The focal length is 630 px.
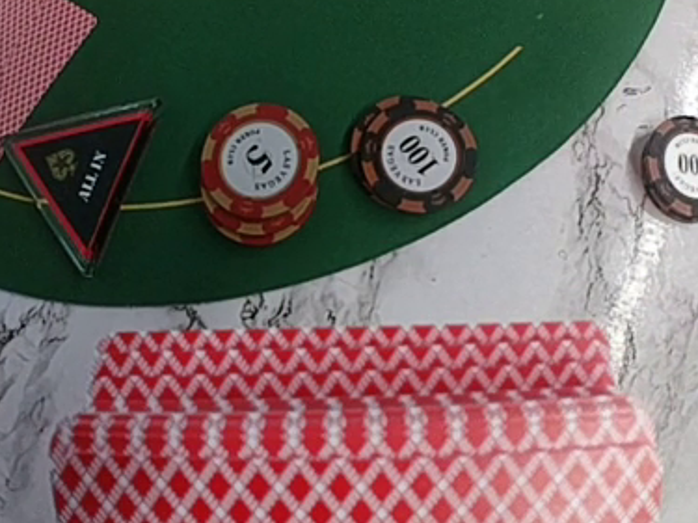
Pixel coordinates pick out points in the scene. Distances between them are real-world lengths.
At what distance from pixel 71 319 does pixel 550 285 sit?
17.8cm

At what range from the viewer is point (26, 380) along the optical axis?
220mm

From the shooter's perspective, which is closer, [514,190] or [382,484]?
[382,484]

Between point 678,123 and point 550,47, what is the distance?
2.27 inches

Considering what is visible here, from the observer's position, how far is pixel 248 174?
0.21m

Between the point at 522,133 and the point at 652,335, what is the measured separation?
9.0 cm

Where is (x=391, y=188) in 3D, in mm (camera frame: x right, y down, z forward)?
(14, -24, 211)

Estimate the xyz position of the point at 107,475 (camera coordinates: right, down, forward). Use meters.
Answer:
(-0.024, 0.021, 0.056)

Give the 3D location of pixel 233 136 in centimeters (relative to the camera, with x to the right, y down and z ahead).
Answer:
(-3.9, -4.2, 20.7)

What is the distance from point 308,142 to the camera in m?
0.21

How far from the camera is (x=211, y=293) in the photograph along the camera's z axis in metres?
0.22

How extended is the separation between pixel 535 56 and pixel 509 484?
204mm

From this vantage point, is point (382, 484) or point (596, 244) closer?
point (382, 484)

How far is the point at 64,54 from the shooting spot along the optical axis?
0.756 feet

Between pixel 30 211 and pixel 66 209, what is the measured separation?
0.064ft

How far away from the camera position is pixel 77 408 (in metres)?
0.22

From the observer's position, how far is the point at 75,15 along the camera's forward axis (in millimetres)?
232

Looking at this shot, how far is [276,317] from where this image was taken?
220 mm

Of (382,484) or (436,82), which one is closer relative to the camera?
(382,484)

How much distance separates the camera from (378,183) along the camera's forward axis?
0.692ft

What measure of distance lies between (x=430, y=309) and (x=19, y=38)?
204mm
